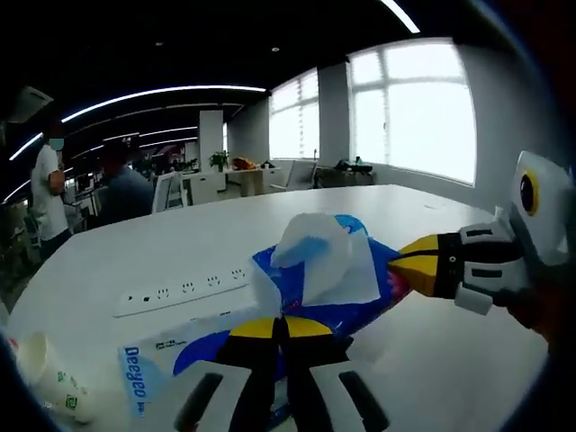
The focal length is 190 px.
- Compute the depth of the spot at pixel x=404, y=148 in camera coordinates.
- 68.6 inches
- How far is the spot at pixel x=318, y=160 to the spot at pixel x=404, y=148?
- 59.1 inches
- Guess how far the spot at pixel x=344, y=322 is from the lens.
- 4.4 inches
